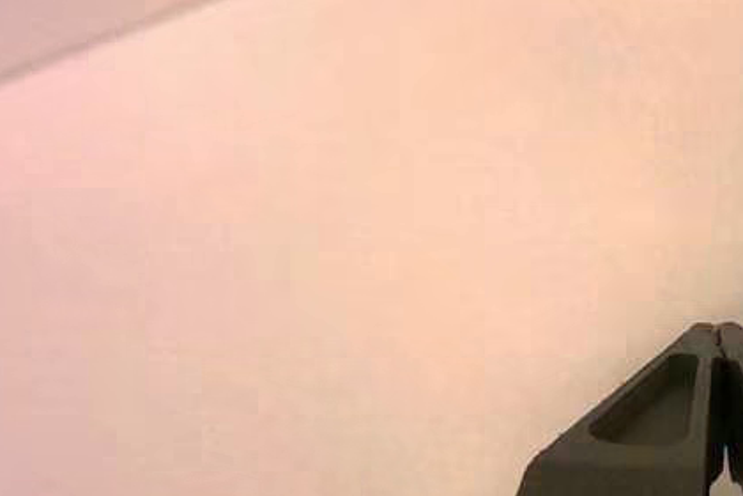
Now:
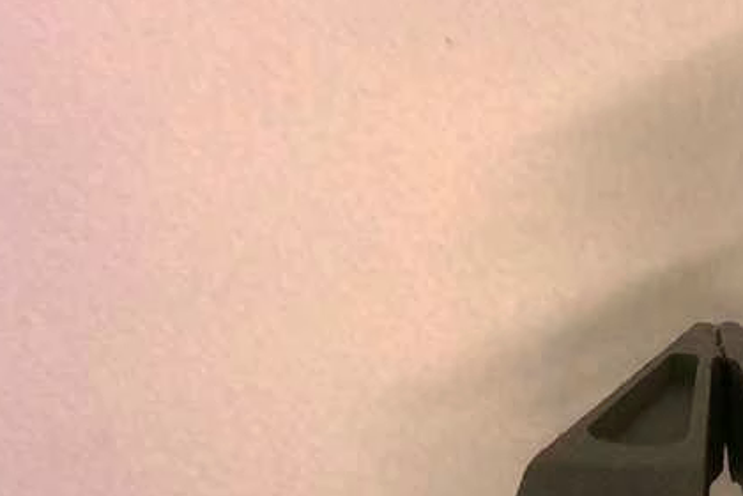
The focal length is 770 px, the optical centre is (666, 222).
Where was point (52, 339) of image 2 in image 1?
[328, 325]
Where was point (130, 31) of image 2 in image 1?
[386, 154]
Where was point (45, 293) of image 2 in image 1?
[326, 299]
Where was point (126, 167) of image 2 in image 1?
[379, 228]
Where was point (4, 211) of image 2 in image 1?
[307, 253]
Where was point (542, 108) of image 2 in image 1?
[619, 194]
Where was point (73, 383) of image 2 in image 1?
[338, 351]
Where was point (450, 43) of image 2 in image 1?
[567, 159]
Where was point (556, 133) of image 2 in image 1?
[627, 207]
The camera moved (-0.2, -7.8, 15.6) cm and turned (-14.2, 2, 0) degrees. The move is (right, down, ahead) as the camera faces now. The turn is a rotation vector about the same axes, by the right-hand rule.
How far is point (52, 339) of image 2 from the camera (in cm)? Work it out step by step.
In image 1: (328, 325)
Lens distortion: too large to triangulate
Depth ≈ 22.6 cm
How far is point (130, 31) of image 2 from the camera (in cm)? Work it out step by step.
In image 1: (386, 154)
Lens distortion: too large to triangulate
Depth ≈ 23.2 cm
